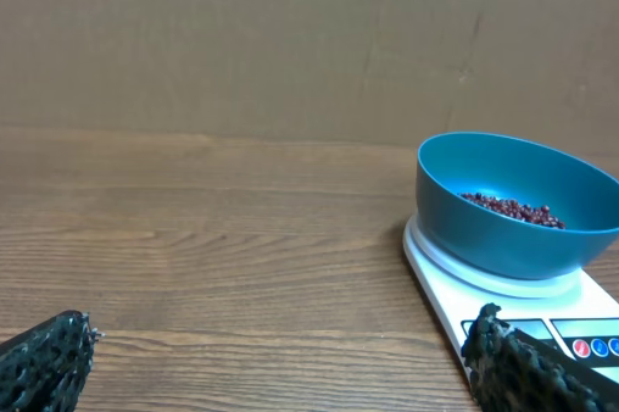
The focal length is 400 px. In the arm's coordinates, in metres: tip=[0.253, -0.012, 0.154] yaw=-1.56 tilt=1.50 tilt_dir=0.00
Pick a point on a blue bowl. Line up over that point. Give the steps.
Blue bowl: at (505, 167)
Going straight down, the gripper lands: below the image
Offset right in the image: about 0.235 m
Offset up in the image: about 0.298 m
Image right, in the arm's axes = (cos(yaw), sin(yaw)) = (cos(-1.56), sin(-1.56)) = (0.011, -1.000)
Image up, in the arm's axes = (-sin(yaw), cos(yaw)) = (1.000, 0.011)
Move = offset right * image right + offset up * image up = 0.235 * (0.011, -1.000) + 0.298 * (1.000, 0.011) = (0.301, -0.232) m
New position = tip + move = (0.253, -0.012) + (0.301, -0.232) = (0.554, -0.244) m
Distance to move = sqrt(0.301^2 + (-0.232)^2) = 0.380 m
Lined up already (within 0.02 m)? 0.380 >= 0.02, so no
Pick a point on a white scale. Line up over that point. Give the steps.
White scale: at (561, 309)
Going straight down, the gripper lands: below the image
Offset right in the image: about 0.232 m
Offset up in the image: about 0.157 m
Image right, in the arm's axes = (cos(yaw), sin(yaw)) = (cos(-1.56), sin(-1.56)) = (0.011, -1.000)
Image up, in the arm's axes = (-sin(yaw), cos(yaw)) = (1.000, 0.011)
Move = offset right * image right + offset up * image up = 0.232 * (0.011, -1.000) + 0.157 * (1.000, 0.011) = (0.160, -0.230) m
New position = tip + move = (0.253, -0.012) + (0.160, -0.230) = (0.413, -0.242) m
Distance to move = sqrt(0.160^2 + (-0.230)^2) = 0.280 m
Lined up already (within 0.02 m)? 0.280 >= 0.02, so no
